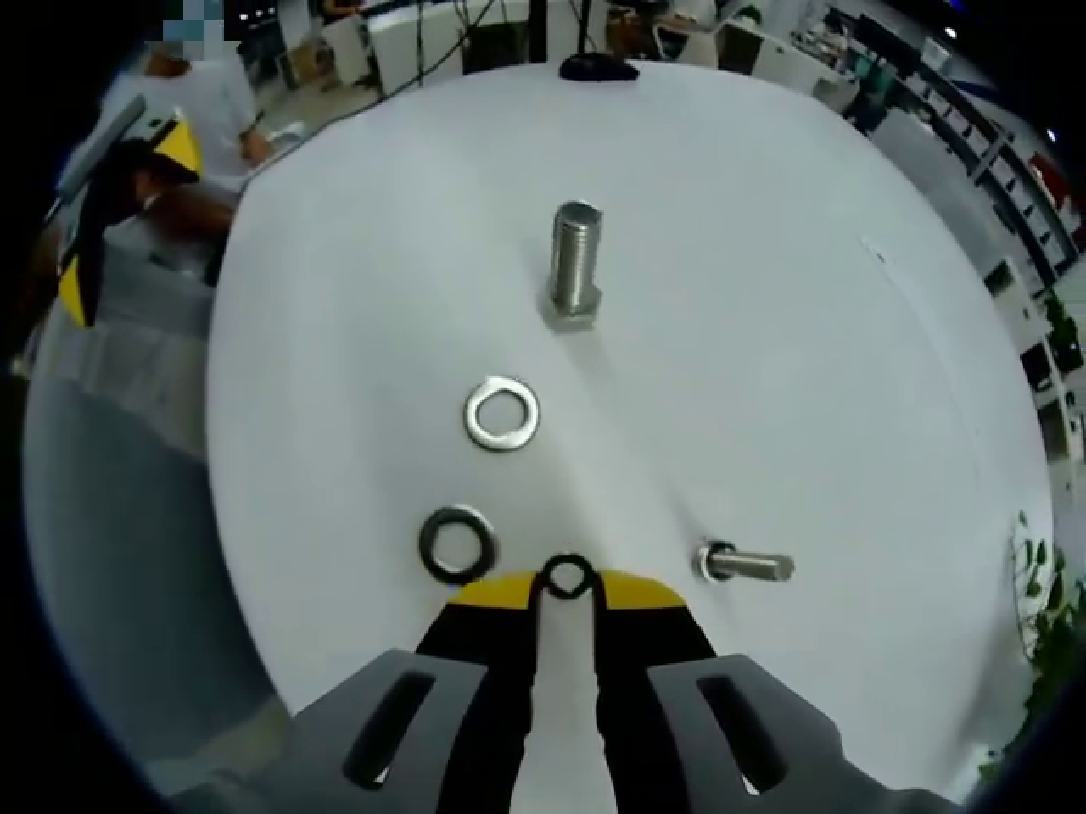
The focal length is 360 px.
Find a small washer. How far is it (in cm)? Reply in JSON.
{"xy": [515, 440], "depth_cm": 15.7}
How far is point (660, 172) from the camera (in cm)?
22.5
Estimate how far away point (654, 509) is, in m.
0.150
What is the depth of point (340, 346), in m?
0.172
